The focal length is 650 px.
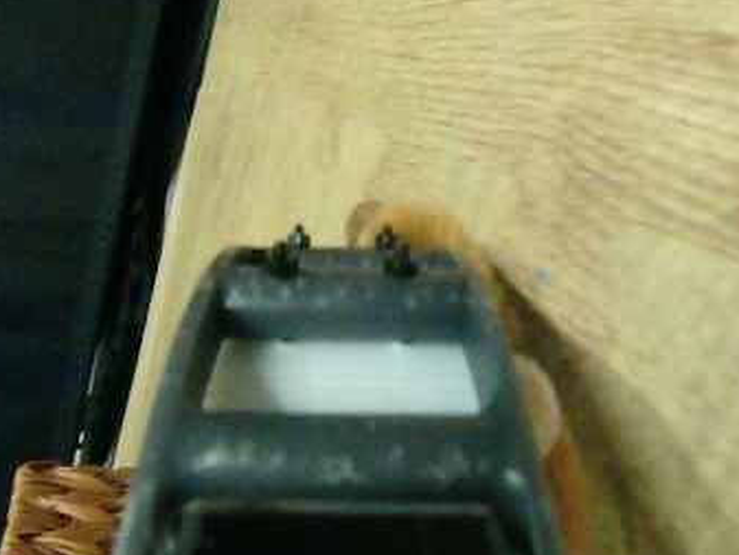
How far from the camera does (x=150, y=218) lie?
584 millimetres

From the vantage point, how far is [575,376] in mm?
101

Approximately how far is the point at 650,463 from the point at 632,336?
0.02m

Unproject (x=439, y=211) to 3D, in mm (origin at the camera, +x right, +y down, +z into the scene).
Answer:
(16, -15, 144)

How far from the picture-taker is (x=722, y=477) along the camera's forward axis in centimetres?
7.8

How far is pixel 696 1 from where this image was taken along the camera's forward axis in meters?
0.09

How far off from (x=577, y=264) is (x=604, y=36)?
3.8 centimetres

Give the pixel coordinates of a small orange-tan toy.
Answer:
(549, 437)

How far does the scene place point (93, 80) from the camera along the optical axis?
0.53 meters

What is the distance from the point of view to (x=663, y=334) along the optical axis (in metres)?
0.09

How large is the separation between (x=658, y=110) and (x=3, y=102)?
545 mm

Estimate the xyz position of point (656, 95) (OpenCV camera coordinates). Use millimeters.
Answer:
(43, -27, 95)

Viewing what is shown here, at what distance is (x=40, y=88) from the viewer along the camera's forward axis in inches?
20.17

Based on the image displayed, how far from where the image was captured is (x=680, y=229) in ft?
0.29

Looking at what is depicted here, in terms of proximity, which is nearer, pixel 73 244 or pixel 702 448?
pixel 702 448

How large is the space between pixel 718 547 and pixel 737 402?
1.7 cm
